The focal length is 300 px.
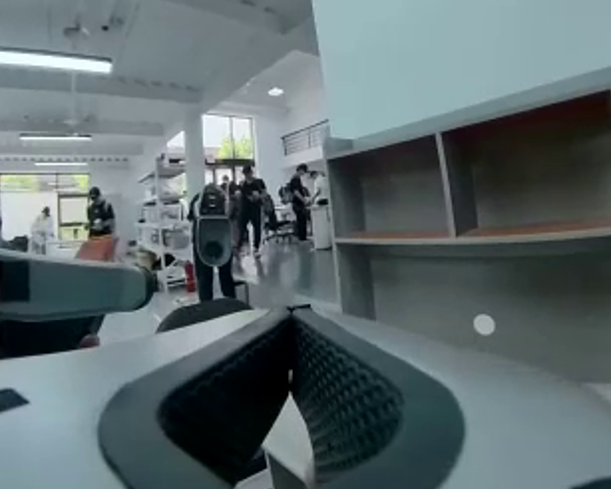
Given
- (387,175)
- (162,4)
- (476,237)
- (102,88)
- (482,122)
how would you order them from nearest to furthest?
(482,122), (476,237), (387,175), (162,4), (102,88)

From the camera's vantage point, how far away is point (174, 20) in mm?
2020

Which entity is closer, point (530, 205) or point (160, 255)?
point (530, 205)

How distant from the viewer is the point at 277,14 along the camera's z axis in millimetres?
2216

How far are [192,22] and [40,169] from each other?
3686mm

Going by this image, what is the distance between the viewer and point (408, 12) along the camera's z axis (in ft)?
2.003

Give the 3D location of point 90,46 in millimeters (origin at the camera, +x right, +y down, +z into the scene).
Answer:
(-2170, -1810, 2106)

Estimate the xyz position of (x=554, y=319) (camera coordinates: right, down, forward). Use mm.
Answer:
(512, 187, 550)

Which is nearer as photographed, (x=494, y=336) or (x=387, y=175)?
(x=494, y=336)

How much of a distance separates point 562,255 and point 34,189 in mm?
5786

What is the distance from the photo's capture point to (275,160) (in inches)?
162.80

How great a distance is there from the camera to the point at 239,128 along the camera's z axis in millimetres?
4104

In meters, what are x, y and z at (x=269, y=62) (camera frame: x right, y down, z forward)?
(-0.371, -1.846, 2.665)

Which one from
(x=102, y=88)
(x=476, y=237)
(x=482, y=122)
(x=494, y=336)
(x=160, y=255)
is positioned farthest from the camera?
(x=160, y=255)

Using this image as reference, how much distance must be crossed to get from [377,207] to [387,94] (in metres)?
0.319

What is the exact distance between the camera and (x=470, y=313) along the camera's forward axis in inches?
27.30

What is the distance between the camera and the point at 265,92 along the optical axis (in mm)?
3768

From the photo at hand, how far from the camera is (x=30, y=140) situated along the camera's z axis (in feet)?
11.103

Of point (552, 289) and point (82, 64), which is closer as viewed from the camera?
point (552, 289)

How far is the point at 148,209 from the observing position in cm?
439.9

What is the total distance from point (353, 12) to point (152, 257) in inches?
178.73

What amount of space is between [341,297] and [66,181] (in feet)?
16.616

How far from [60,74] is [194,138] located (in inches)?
76.59
